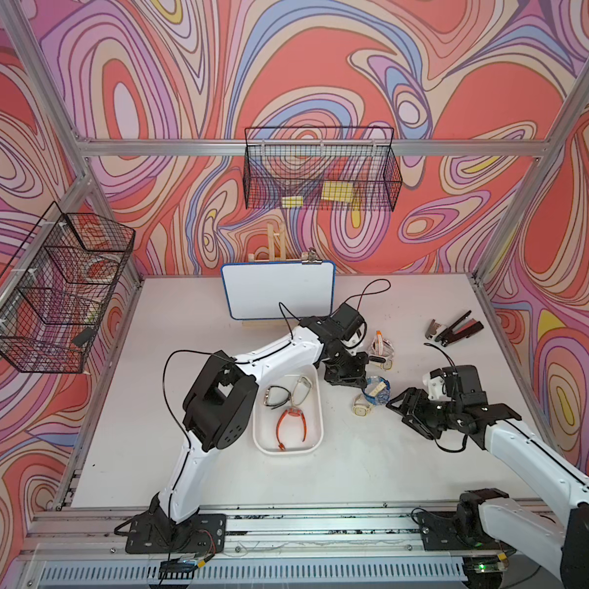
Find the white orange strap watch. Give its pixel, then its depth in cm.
(380, 346), 98.7 cm
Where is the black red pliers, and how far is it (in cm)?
(465, 326), 107.5 cm
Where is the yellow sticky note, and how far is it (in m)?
(336, 191), 0.911 m
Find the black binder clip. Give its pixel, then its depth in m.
(311, 260), 0.921 m
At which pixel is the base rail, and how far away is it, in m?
(74, 543), 0.744 m
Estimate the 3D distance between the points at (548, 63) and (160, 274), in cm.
120.5
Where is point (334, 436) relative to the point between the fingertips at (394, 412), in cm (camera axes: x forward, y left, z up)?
2.8, 14.1, -6.7
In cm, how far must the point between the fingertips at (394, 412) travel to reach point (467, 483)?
21.6
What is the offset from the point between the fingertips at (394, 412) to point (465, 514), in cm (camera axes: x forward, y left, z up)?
-19.5, -7.5, -13.3
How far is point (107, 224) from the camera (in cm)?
84.7
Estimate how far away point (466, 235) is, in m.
1.149
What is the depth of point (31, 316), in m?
0.724
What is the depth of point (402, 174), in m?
0.991
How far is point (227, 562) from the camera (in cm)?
72.7
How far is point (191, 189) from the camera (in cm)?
102.8
